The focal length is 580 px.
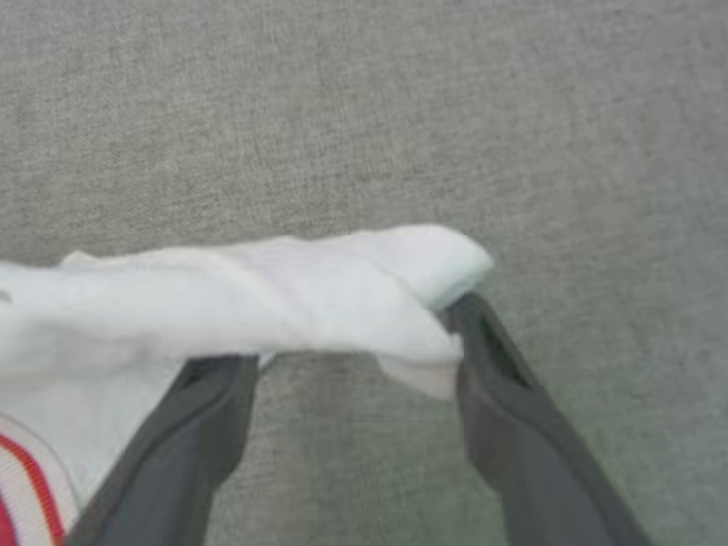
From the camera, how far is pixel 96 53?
0.518 feet

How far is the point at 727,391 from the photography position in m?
0.124

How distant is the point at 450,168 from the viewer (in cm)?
14.1

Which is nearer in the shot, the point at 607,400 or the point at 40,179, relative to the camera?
the point at 607,400

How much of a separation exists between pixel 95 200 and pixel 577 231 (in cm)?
11.9

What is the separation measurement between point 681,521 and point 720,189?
0.243 ft

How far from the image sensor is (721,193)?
0.134 m

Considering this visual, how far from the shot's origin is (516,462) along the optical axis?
3.07 inches

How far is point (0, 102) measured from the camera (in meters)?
0.156

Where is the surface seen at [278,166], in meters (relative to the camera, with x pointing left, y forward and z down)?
(0.022, 0.144, -0.027)

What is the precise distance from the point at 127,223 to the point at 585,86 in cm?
11.9

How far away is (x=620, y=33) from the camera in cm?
14.7

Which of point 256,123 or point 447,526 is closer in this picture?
point 447,526

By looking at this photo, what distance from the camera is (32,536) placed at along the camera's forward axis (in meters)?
0.124

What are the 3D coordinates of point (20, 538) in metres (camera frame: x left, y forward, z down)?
(0.077, 0.125, 0.059)

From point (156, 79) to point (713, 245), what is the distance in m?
0.144

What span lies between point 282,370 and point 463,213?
0.056 m

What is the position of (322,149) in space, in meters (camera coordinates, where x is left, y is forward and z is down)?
(0.011, 0.145, -0.031)

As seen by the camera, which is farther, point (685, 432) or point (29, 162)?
point (29, 162)

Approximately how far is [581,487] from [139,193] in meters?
0.122

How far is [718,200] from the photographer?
5.25 inches
